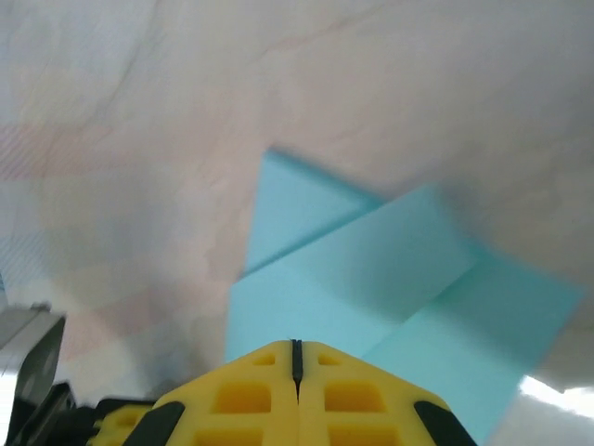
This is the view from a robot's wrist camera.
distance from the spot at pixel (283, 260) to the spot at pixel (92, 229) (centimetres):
18.4
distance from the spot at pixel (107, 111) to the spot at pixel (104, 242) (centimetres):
9.1
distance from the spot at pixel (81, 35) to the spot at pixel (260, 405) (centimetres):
22.8
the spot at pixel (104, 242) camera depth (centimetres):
24.8
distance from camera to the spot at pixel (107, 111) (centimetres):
20.5
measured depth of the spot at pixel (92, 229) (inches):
10.2
